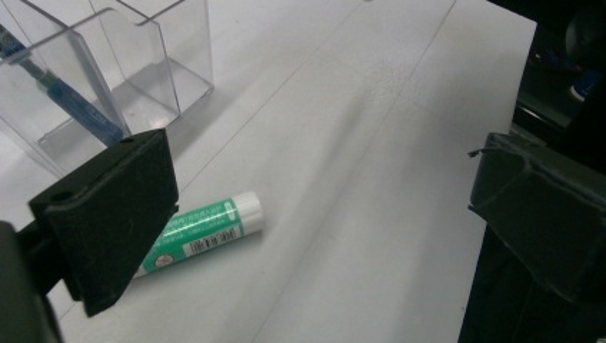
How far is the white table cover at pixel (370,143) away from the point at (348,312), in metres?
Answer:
0.132
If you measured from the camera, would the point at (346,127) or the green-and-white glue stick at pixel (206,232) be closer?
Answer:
green-and-white glue stick at pixel (206,232)
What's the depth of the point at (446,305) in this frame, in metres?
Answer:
0.202
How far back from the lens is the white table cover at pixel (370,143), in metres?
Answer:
0.257
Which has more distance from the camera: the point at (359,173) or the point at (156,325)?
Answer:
point at (359,173)
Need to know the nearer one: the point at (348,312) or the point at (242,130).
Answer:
point at (348,312)
